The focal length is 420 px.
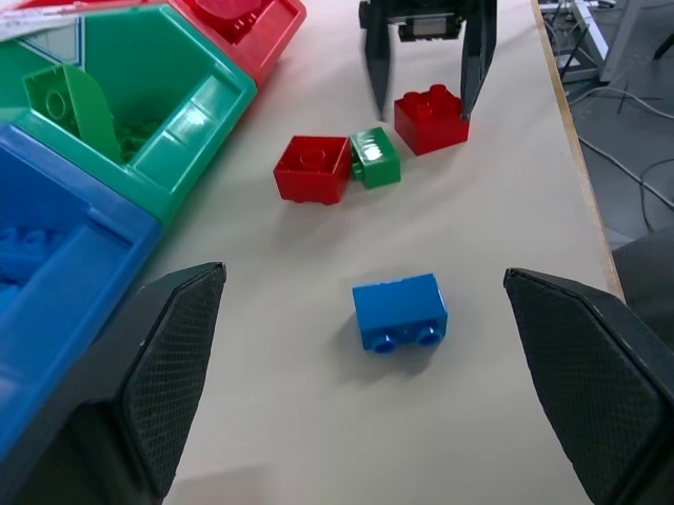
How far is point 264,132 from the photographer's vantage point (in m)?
0.276

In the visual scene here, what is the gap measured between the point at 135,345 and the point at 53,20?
0.905 ft

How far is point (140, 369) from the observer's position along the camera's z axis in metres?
0.060

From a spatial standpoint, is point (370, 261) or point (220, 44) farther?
point (220, 44)

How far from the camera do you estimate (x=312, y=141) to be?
22.1cm

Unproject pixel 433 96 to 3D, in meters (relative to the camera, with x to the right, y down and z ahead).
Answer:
(0.054, -0.088, 0.230)

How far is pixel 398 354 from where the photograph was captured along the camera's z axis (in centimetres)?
15.5

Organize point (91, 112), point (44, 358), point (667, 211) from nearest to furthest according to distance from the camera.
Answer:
point (44, 358) → point (91, 112) → point (667, 211)

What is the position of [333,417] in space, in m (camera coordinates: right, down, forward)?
(-0.001, 0.057, 0.144)

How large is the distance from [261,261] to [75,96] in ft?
0.390

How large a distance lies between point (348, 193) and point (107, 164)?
11.3 centimetres

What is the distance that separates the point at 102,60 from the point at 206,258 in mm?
159

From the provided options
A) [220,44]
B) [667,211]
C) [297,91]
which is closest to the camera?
[220,44]

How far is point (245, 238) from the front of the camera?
212 mm

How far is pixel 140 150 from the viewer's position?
0.635ft

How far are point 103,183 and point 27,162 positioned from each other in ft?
0.086

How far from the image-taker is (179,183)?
0.646 ft

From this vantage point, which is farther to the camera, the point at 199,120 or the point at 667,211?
the point at 667,211

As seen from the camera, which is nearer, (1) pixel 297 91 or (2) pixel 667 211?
(1) pixel 297 91

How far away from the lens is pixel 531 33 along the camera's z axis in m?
0.301

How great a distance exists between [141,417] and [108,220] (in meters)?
0.129

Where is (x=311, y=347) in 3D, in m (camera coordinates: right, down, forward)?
(-0.010, 0.037, 0.163)

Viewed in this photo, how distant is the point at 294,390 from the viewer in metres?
0.153
